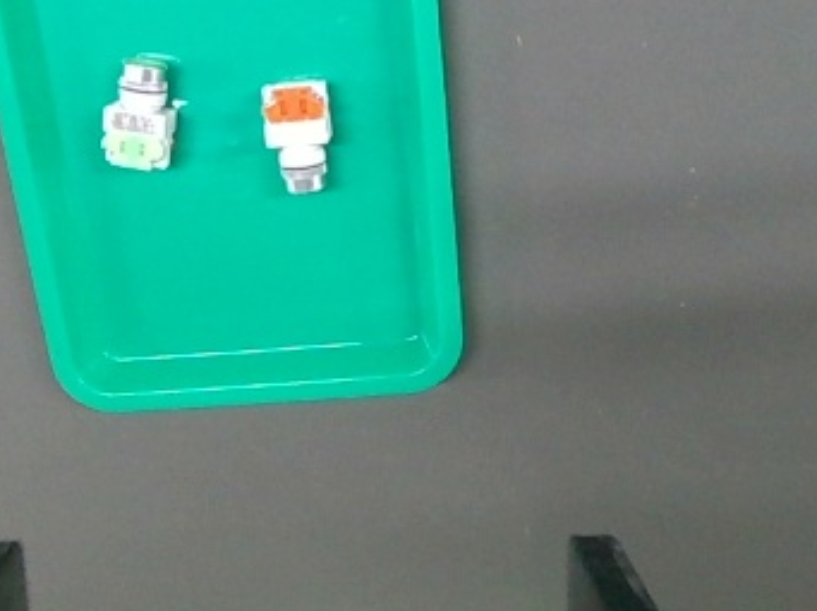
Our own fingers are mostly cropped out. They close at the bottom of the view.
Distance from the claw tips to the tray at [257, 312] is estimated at 44.8 cm.
